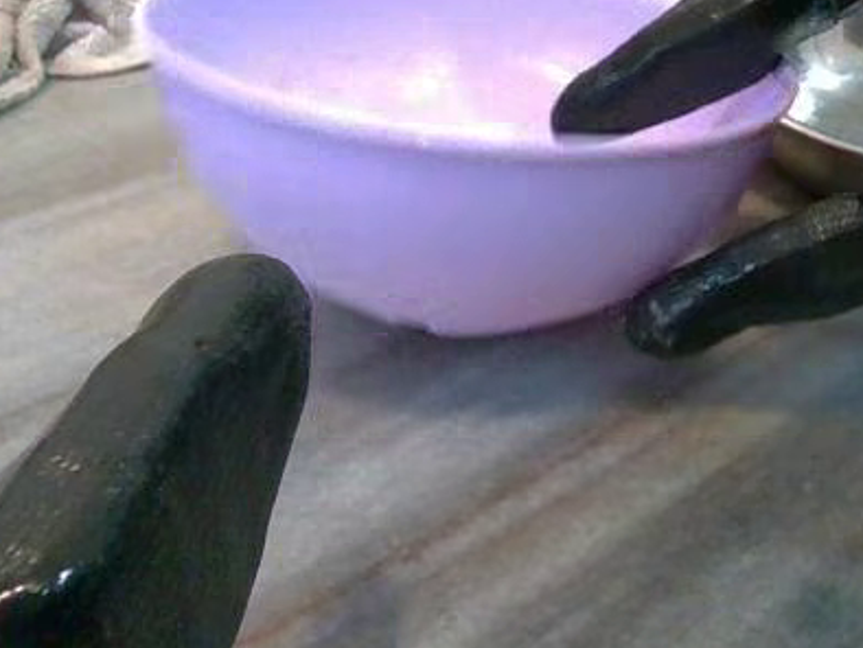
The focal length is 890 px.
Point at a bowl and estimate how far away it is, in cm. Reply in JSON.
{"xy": [360, 97], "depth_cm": 25.5}
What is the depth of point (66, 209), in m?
0.26
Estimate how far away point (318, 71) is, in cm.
24.8
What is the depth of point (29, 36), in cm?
34.4
